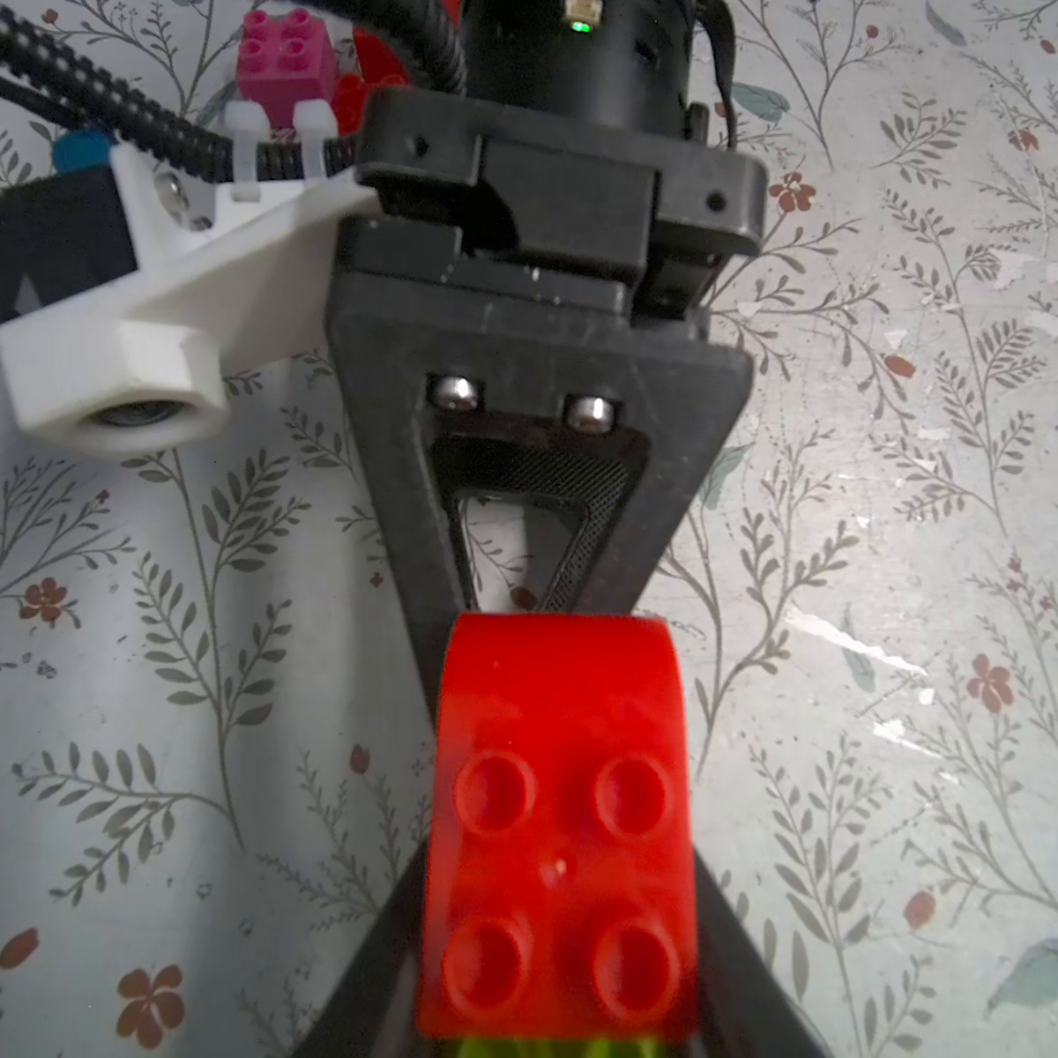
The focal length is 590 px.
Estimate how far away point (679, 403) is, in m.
0.101
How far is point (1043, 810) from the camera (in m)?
0.160
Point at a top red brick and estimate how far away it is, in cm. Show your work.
Pixel: (557, 825)
Endpoints: (431, 836), (691, 836)
Apparent size = 691 − 431 = 260 px
Physical size ≈ 3.1 cm
Distance from the camera = focal length × physical size ÷ apparent size = 590 × 3.1 ÷ 260 = 7.0 cm
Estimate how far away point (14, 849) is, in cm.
15.4
